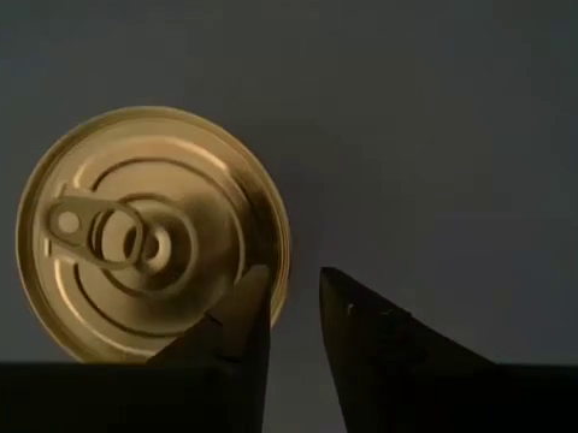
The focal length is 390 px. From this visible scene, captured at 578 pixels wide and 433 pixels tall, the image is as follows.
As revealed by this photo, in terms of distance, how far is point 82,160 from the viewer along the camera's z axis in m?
0.116

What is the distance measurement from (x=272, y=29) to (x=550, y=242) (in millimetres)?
139

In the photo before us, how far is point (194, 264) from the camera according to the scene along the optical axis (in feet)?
0.393

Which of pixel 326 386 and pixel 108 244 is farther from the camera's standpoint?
pixel 326 386

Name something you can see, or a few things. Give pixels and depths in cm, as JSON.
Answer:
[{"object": "gold-topped can", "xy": [153, 231], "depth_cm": 11.8}]

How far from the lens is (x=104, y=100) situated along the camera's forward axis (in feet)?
0.514

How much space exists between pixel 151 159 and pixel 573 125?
0.158m

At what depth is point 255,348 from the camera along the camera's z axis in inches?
2.97

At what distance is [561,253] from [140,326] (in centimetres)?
16.2

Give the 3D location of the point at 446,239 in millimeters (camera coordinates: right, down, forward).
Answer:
(63, 10, 161)

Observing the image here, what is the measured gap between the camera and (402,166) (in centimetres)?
15.9

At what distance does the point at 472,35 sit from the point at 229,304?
14.1cm

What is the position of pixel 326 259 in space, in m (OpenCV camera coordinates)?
(0.015, 0.018, 0.163)

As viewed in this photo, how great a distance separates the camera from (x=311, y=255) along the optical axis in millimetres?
163

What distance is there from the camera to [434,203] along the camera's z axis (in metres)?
0.160

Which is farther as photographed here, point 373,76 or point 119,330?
point 373,76

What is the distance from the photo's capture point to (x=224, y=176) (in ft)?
0.389
